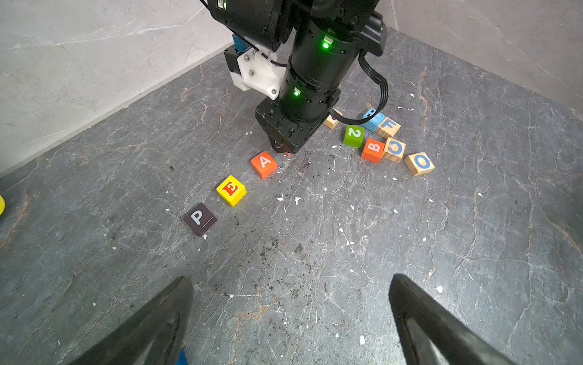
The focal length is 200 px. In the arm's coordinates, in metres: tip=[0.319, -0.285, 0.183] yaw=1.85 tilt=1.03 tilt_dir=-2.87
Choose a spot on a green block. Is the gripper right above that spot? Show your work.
Green block: at (355, 132)
Where the gripper would land: (290, 302)
Gap right in the image: about 0.108 m
Gap up in the image: about 0.229 m
Image right, in the arm's axes = (cos(yaw), sin(yaw)) = (cos(1.85), sin(1.85)) = (-0.276, 0.961)
Image up, in the arm's axes = (-sin(yaw), cos(yaw)) = (-0.961, -0.276)
Move = gap right * image right + gap up * image up = 0.108 * (-0.276, 0.961) + 0.229 * (-0.961, -0.276) = (-0.250, 0.041) m
Target = tip + move = (0.319, -0.285) + (-0.250, 0.041) = (0.069, -0.244) m
Length of the move = sqrt((-0.250)^2 + 0.041^2) = 0.253 m
Lined up (within 0.02 m)? 0.253 >= 0.02, so no
